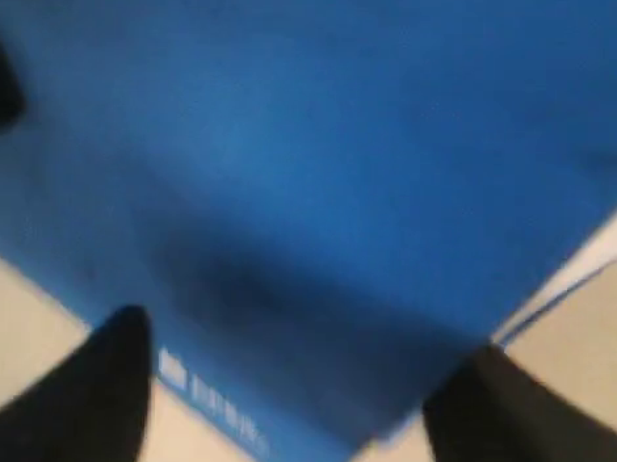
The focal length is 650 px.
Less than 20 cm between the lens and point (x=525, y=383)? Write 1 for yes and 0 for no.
1
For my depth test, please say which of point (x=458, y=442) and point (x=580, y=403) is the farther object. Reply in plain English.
Of point (x=458, y=442) and point (x=580, y=403), the more distant from the viewpoint is point (x=458, y=442).
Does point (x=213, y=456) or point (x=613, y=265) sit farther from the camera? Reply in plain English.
When point (x=213, y=456) and point (x=613, y=265) are compared by camera distance, the farther is point (x=213, y=456).
